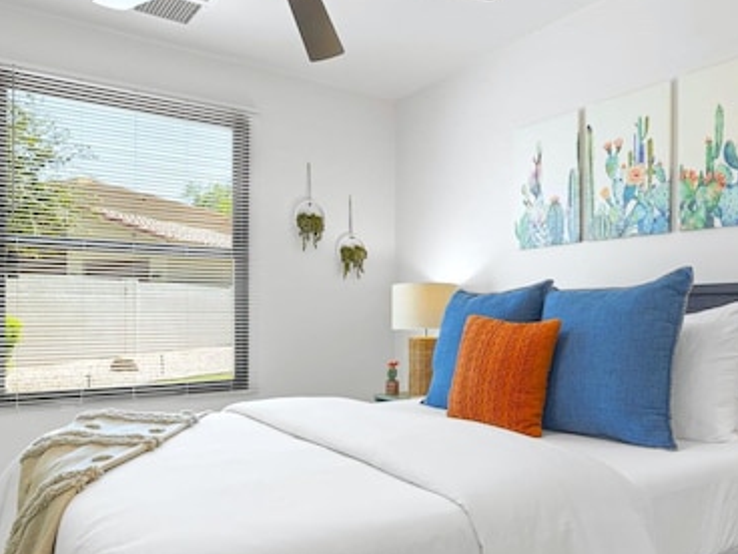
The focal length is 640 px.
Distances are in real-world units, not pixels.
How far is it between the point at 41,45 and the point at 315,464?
8.93 feet

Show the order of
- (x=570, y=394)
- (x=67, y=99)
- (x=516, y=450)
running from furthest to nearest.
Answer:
1. (x=67, y=99)
2. (x=570, y=394)
3. (x=516, y=450)

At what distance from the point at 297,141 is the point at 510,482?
3.03m

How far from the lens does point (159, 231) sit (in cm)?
354

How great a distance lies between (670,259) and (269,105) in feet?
7.96

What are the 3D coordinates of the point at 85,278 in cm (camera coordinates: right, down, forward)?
(-141, 2, 334)

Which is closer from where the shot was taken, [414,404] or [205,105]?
[414,404]

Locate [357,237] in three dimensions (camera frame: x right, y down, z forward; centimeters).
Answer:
(-6, -24, 418)

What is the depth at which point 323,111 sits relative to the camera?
13.5ft

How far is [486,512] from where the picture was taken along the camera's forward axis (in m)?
1.24

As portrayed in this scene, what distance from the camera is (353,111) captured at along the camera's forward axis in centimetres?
423

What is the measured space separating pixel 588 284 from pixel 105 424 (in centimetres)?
208

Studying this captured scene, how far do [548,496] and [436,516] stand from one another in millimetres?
273

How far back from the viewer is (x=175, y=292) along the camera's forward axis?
3.57 metres

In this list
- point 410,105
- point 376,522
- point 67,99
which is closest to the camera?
point 376,522

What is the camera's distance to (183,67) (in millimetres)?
3652

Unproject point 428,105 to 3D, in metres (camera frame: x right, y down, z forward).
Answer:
(0.38, -1.06, 4.11)

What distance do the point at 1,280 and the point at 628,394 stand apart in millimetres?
2819

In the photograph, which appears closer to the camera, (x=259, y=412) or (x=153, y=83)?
(x=259, y=412)

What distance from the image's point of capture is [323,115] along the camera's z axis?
411cm

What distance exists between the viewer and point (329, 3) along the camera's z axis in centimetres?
305

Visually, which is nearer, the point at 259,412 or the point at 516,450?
the point at 516,450

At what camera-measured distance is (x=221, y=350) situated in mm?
3679
